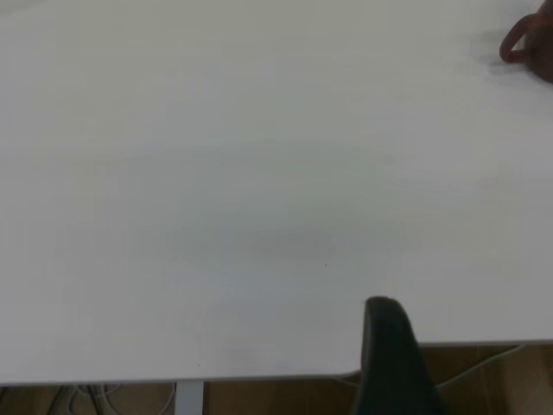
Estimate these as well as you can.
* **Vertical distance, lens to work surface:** 47.5 centimetres.
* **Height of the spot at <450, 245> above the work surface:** 0.0 centimetres.
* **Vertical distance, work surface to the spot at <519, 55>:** 1.6 centimetres.
